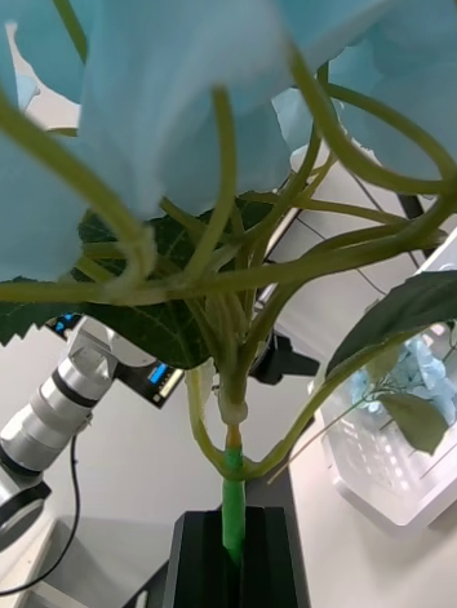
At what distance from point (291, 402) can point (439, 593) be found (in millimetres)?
2099

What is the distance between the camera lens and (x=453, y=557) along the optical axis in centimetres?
57.3

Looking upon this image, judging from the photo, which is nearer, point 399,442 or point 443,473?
point 443,473

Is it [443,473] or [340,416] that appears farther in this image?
[340,416]

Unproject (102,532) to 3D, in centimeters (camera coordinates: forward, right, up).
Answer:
(286.7, -69.6, -125.9)

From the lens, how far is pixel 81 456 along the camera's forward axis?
2.68 meters

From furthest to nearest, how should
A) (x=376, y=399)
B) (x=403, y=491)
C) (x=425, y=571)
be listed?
(x=376, y=399) → (x=403, y=491) → (x=425, y=571)

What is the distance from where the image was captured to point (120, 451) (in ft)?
8.80

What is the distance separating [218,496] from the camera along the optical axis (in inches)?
110.84

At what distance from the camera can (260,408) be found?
2660 millimetres

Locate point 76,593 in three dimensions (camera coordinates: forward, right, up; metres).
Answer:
(3.004, -0.876, -1.664)

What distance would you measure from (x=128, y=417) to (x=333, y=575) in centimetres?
201.5

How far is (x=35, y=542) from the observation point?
2.81m

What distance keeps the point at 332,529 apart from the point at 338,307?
1704mm

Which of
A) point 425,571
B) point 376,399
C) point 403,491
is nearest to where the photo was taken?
point 425,571

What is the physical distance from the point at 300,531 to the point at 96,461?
6.817 ft

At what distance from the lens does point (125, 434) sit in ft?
8.69

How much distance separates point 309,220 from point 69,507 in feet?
6.55

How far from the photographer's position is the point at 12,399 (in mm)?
2372

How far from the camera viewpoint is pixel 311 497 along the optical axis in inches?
34.26

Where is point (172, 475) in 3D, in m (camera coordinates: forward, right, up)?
(2.751, -0.299, -0.908)
